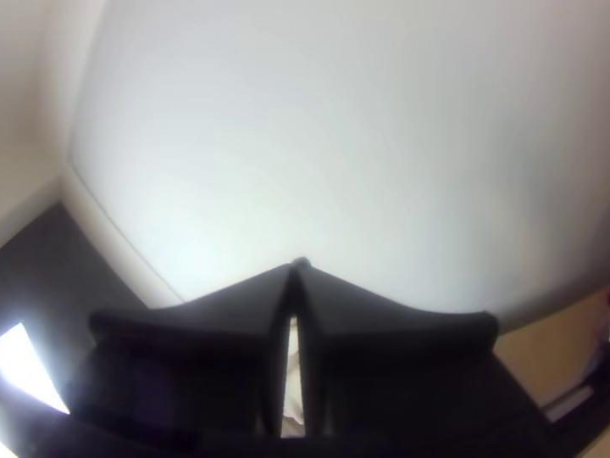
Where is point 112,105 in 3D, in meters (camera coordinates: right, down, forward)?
(-0.601, -0.365, 0.697)

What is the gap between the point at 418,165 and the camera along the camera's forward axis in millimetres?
487

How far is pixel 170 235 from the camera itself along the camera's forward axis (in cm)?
96.1

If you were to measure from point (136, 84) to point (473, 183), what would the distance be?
2.726 ft

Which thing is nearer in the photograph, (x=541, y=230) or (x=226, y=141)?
(x=541, y=230)

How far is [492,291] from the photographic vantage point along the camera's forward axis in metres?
0.577

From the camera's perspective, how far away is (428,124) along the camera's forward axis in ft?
1.428

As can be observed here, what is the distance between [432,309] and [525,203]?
359 mm

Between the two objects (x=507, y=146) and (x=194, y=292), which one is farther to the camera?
(x=194, y=292)

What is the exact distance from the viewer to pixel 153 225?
97.6 cm

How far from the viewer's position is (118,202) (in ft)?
3.293

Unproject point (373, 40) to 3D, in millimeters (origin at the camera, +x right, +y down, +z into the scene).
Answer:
(113, -297, 385)

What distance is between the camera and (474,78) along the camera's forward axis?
35.7 cm

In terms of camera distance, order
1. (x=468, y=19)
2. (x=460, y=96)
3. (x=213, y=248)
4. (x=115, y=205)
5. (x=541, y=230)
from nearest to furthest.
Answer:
(x=468, y=19)
(x=460, y=96)
(x=541, y=230)
(x=213, y=248)
(x=115, y=205)

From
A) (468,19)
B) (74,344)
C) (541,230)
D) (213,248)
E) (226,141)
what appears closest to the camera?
(468,19)

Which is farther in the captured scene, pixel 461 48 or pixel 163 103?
pixel 163 103

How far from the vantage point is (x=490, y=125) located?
1.279ft

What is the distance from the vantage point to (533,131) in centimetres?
35.9

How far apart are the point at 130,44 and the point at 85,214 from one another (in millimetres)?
1111

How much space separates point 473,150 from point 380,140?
169 millimetres

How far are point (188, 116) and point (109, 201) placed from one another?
706 mm

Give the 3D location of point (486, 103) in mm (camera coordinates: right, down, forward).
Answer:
(298, -192, 372)

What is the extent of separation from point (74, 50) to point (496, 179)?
4.113 ft
